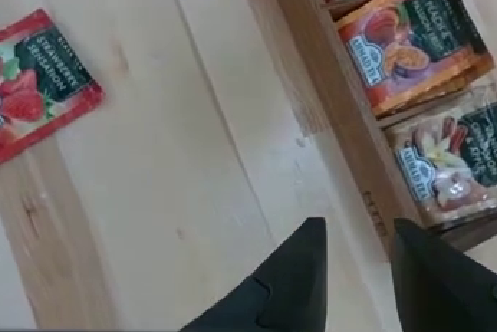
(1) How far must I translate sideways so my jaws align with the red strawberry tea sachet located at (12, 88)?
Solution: 18.1 centimeters to the left
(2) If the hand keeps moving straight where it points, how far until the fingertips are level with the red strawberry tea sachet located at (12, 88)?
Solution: 16.1 centimeters
